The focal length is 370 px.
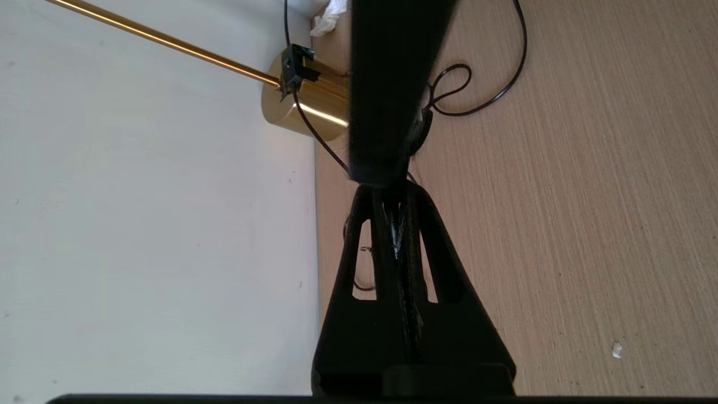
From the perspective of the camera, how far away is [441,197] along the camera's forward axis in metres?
0.427

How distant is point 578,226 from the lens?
1.043ft

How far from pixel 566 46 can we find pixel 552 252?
0.200 metres

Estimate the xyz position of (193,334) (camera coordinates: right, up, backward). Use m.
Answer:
(-0.196, -0.151, -0.427)

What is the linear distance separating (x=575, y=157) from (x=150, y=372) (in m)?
0.480

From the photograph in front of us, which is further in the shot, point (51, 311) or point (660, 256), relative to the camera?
point (51, 311)

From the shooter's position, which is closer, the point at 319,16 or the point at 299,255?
the point at 299,255

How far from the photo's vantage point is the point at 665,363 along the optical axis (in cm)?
26.2

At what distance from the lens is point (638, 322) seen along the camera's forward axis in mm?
277

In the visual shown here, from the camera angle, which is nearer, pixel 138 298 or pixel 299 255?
pixel 138 298

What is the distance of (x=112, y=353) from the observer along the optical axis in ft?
1.221

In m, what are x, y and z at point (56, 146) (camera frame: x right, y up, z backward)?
(-0.322, 0.063, -0.385)

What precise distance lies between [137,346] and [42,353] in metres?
0.078

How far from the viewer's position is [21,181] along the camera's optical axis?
35.9 cm

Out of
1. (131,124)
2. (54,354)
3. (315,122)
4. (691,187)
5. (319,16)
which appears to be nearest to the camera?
(691,187)

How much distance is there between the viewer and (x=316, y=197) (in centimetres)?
60.5

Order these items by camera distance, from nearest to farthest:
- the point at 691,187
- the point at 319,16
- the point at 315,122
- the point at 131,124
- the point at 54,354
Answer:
the point at 691,187, the point at 54,354, the point at 131,124, the point at 315,122, the point at 319,16

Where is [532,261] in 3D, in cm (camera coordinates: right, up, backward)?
(16.2, -5.2, -34.2)

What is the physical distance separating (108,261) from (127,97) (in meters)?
0.202

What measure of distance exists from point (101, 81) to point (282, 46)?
0.300 metres

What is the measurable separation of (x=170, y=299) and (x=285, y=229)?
18.2 centimetres

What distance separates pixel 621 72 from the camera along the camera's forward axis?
0.312 meters

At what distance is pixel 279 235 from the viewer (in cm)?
53.9
